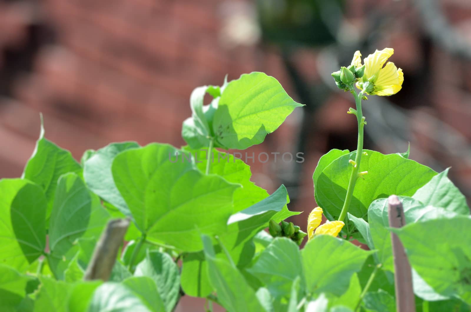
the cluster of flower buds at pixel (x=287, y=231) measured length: 3.3 cm
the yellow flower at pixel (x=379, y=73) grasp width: 4.4 cm
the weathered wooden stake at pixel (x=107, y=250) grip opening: 1.7 cm
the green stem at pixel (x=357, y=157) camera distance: 61.3 cm
